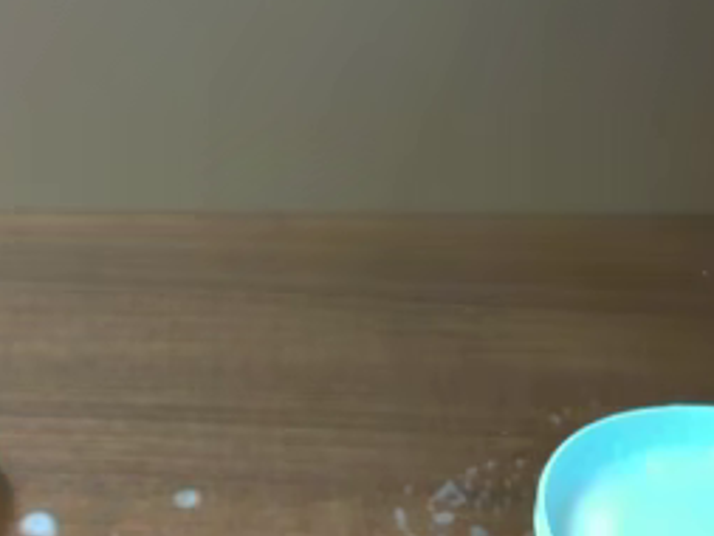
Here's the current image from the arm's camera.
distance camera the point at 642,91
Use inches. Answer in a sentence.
Relative to the camera, the point at 642,91 sits at a depth of 25.1 in.

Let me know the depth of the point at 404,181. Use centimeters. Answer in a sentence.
The distance between the lens and the point at 404,181 is 64.3 cm.

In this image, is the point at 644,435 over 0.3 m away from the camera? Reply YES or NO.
YES

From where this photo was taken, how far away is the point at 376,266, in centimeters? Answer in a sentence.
The point at 376,266 has a depth from the camera of 57.4 cm.

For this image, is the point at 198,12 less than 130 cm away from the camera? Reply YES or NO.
YES

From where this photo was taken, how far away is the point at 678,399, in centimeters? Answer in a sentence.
The distance between the lens and the point at 678,399 is 47.5 cm.

